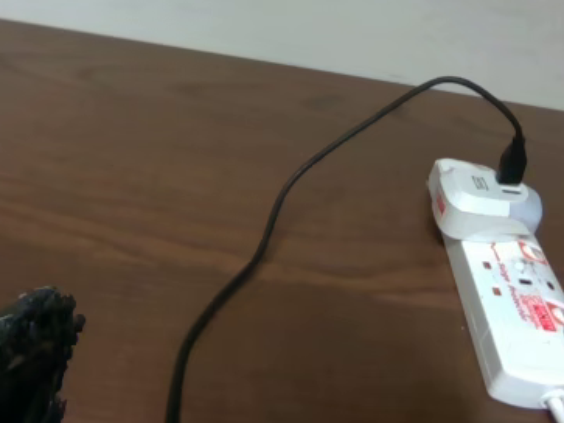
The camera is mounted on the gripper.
Query: How far laterally do the gripper fingers have to travel to be aligned with the white adapter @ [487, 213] (cm)? Tell me briefly.
Result: 11.8 cm to the right, roughly.
Query: Along the approach direction, how far is the white adapter past the fingertips (cm)? Tell me briefly.
Result: Around 21.6 cm to go.
